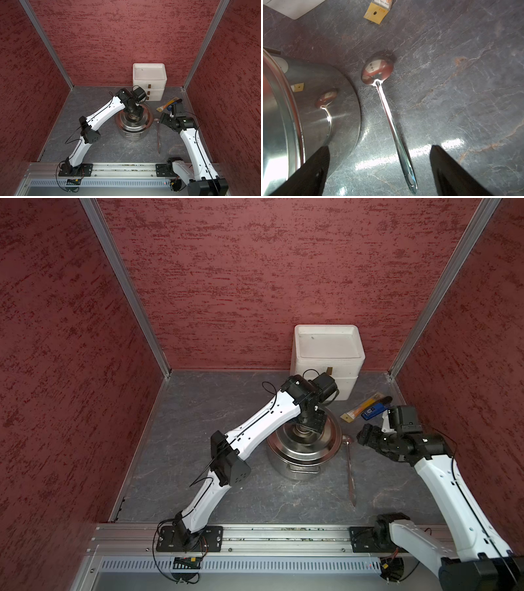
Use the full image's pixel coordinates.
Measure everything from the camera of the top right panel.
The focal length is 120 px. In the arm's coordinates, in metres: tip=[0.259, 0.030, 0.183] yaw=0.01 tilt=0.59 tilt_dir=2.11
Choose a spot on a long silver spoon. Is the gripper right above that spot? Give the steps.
Long silver spoon: at (390, 119)
Going straight down, the gripper lands at: (405, 112)
Gap right in the image ≈ -0.031 m
Gap up in the image ≈ -0.016 m
Image right, in the arm's axes = (cos(yaw), sin(yaw)) = (cos(0.01), sin(0.01)) = (1.000, 0.010)
Image up, in the arm's axes = (-sin(yaw), cos(yaw)) = (-0.010, 1.000)
Move = gap right · image right + gap up · image up = -0.031 · (1.000, 0.010) + (-0.016) · (-0.010, 1.000) = (-0.031, -0.016) m
New position = tip + move = (0.259, 0.030) + (-0.031, -0.016) = (0.228, 0.014) m
Length of the move = √((-0.031)² + (-0.016)²) = 0.035 m
Lined up (within 0.02 m)? 0.035 ≥ 0.02, so no
